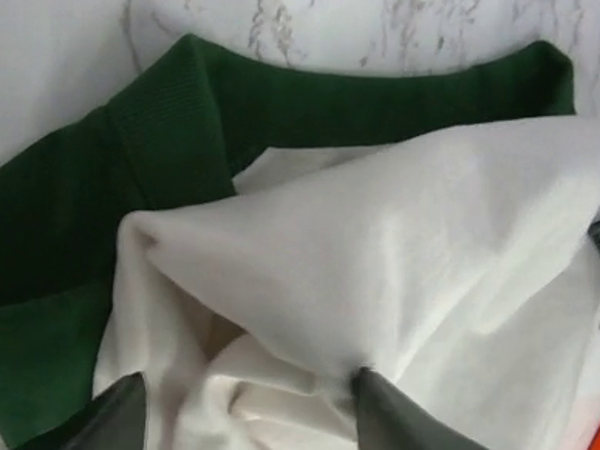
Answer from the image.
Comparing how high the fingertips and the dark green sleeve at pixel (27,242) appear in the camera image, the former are lower.
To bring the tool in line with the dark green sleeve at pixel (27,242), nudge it left.
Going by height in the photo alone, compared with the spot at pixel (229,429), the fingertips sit higher.
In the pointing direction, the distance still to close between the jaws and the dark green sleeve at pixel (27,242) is 1.2 inches.
